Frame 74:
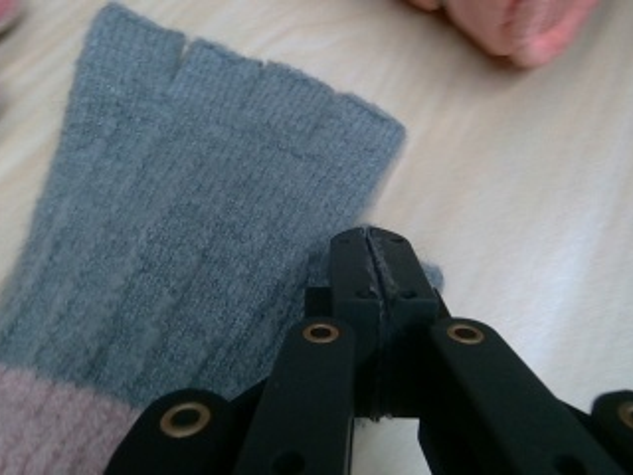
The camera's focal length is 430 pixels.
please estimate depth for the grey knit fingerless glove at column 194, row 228 99 millimeters
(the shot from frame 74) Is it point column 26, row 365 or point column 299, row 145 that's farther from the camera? point column 299, row 145
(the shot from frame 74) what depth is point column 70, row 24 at 142 millimeters
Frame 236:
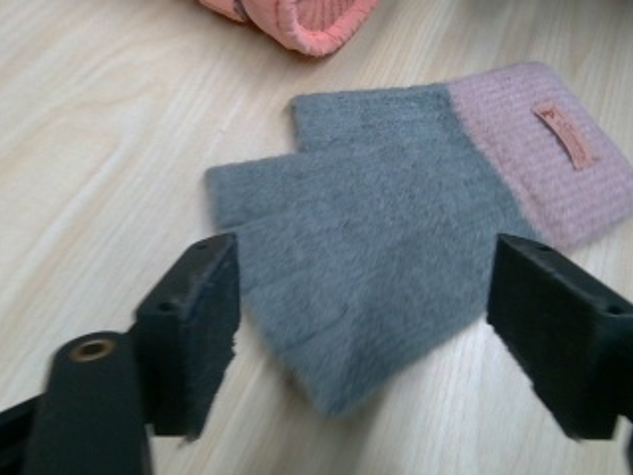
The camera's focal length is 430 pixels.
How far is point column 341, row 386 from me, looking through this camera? 122 millimeters
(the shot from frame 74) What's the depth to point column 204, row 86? 123 millimeters
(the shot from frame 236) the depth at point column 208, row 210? 154 millimeters
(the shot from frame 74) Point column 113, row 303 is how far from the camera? 92 millimeters
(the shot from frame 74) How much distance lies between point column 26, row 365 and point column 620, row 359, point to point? 146 millimeters
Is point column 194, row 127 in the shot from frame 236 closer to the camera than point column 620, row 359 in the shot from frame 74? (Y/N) N
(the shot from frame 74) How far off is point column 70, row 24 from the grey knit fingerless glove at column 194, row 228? 96 millimeters
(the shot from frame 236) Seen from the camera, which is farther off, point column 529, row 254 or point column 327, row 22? point column 327, row 22
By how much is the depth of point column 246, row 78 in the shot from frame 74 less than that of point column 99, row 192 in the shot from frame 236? 25 millimeters
